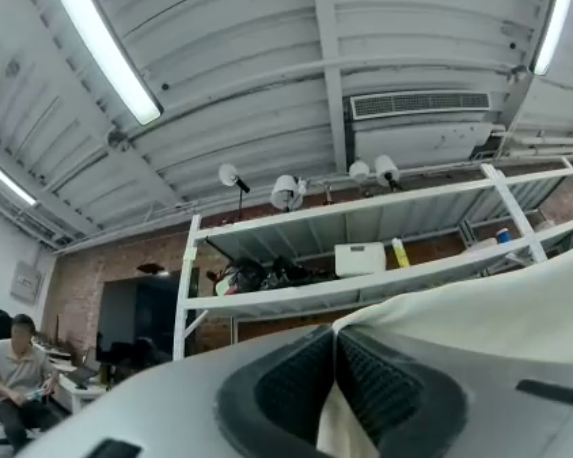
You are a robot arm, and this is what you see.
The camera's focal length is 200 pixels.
3D dist the spot at pixel <287, 137> to the spot at pixel <311, 280> ... 141cm.
sensor-to-spot at pixel <228, 284> distance ... 110cm.
the spot at pixel <173, 341> depth value ... 119cm.
